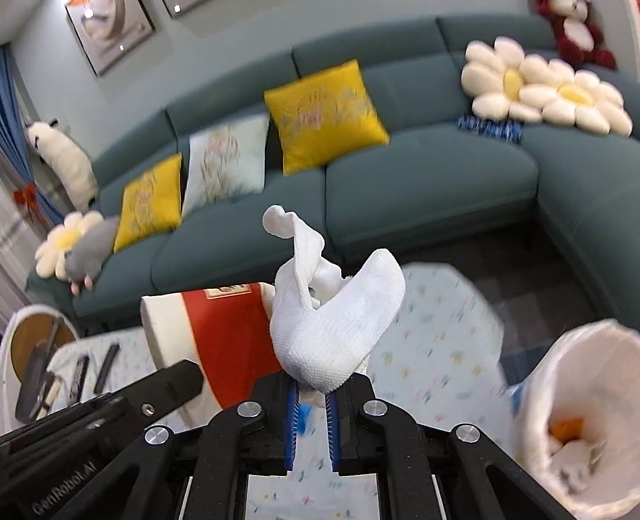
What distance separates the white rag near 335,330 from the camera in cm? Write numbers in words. Nine centimetres
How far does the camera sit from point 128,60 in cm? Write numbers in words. One hundred seventeen centimetres
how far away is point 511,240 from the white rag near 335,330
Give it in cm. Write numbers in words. One hundred twenty-one centimetres
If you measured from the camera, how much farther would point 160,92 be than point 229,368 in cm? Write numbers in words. One hundred sixteen centimetres
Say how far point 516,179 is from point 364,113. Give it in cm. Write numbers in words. Sixty-one centimetres
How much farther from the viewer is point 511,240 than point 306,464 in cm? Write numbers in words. Seventy-two centimetres
